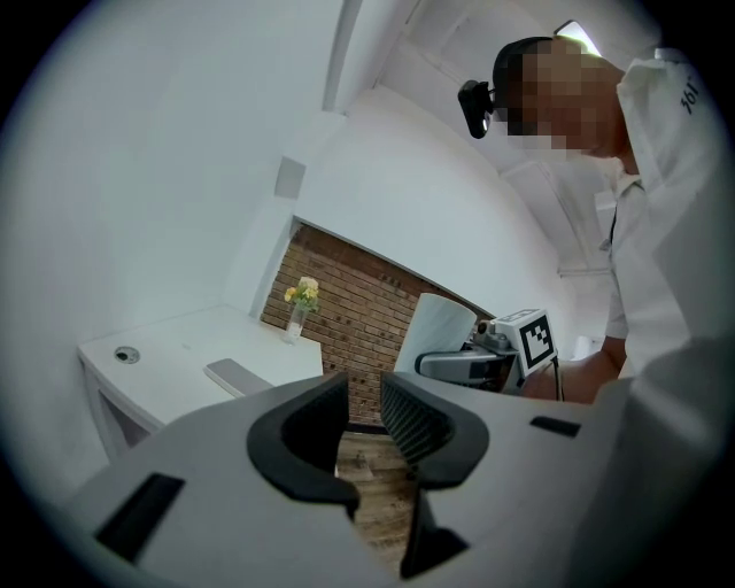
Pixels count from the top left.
Q: Estimate the distance that separates the point at (519, 262) and the point at (404, 281). Use cm.
A: 147 centimeters
Q: Distance of the point at (441, 225) from the lens? Use cm.
A: 123 centimeters
Q: Which of the point at (445, 169) or the point at (519, 326) is the shorter distance from the camera?
A: The point at (519, 326)
Q: Check whether the point at (519, 262) lies at a greater depth than the point at (419, 190).
A: Yes
